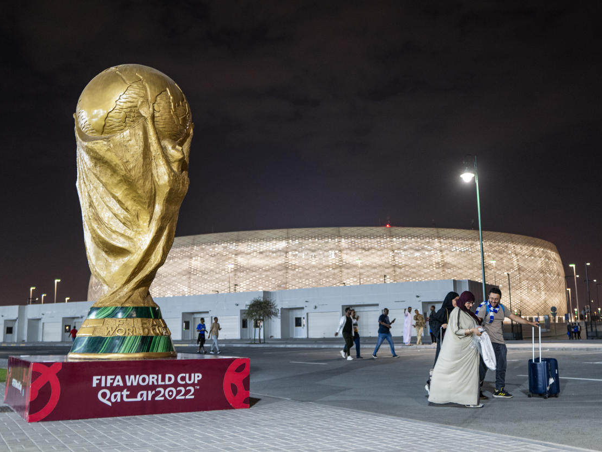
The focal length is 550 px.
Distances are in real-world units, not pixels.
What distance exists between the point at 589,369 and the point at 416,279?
190ft

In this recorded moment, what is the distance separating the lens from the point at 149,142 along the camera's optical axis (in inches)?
307

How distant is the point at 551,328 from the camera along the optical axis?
5448 cm

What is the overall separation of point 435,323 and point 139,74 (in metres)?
5.89

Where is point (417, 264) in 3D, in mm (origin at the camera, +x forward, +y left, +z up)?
(68987, -14783, -4841)

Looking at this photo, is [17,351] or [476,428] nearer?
[476,428]

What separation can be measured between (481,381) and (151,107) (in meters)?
6.35

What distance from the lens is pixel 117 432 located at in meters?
5.51

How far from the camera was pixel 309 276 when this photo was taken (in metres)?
67.6

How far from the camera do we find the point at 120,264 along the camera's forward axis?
7795mm

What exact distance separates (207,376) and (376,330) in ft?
129

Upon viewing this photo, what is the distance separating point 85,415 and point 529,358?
12756 millimetres

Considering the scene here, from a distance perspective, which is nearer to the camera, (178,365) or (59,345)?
(178,365)

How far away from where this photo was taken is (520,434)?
526 centimetres

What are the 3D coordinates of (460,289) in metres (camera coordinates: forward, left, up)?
(41.69, -12.21, -4.89)

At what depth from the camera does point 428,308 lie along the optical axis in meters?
43.1

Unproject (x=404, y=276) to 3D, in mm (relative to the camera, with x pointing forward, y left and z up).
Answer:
(68084, -12948, -6275)

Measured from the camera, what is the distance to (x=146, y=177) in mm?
7769

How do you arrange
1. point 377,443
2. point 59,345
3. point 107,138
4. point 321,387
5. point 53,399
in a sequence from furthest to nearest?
1. point 59,345
2. point 321,387
3. point 107,138
4. point 53,399
5. point 377,443

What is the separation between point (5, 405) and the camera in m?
7.69

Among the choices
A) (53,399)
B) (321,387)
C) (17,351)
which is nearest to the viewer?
(53,399)

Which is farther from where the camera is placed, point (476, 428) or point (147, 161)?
point (147, 161)

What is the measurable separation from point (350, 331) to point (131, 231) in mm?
9741
